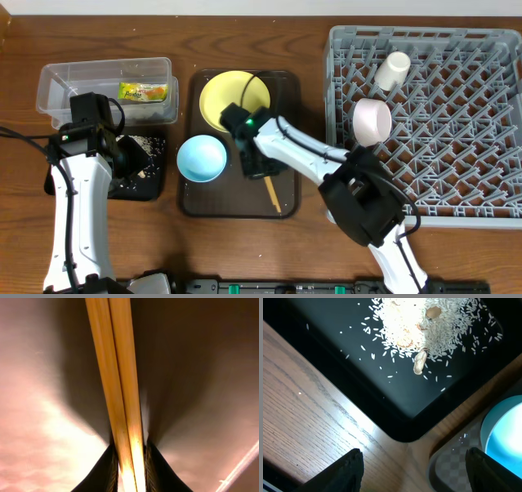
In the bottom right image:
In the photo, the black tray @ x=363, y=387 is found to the left of the gripper.
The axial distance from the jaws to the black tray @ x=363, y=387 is 13 cm.
